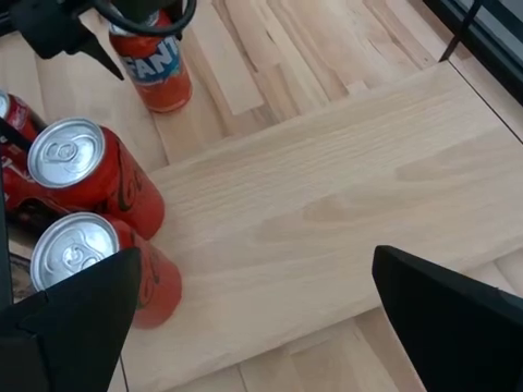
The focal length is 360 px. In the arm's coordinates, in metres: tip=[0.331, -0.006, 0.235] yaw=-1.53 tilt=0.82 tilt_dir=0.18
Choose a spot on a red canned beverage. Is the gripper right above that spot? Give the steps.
Red canned beverage: at (149, 53)
Going straight down, the gripper lands at: (278, 328)
Offset right in the picture ≈ -0.112 m
Offset up in the picture ≈ 0.256 m
Picture right, in the arm's axes = (cos(yaw), sin(yaw)) = (cos(-1.53), sin(-1.53)) = (0.041, -0.999)
Picture up, in the arm's axes = (-sin(yaw), cos(yaw)) = (0.999, 0.041)
Move = offset right · picture right + offset up · picture up = -0.112 · (0.041, -0.999) + 0.256 · (0.999, 0.041) = (0.251, 0.122) m
Goal = tip + move = (0.331, -0.006) + (0.251, 0.122) = (0.582, 0.116) m
Length of the move = √(0.251² + 0.122²) = 0.279 m
Lined up (within 0.02 m)? 0.279 ≥ 0.02, so no
